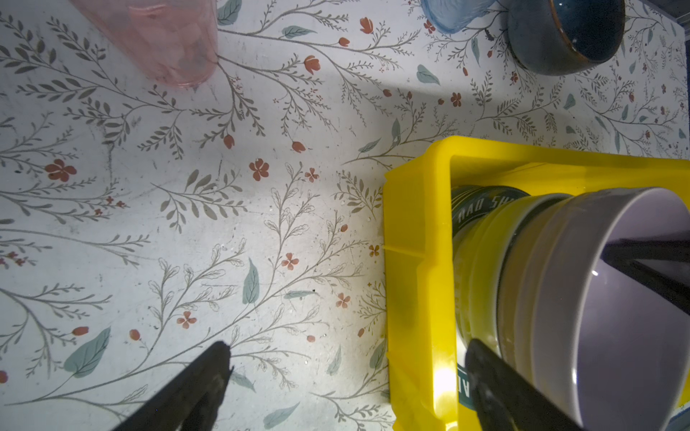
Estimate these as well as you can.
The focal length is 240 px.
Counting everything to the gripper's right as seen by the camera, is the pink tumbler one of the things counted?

no

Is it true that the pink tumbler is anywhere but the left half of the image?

no

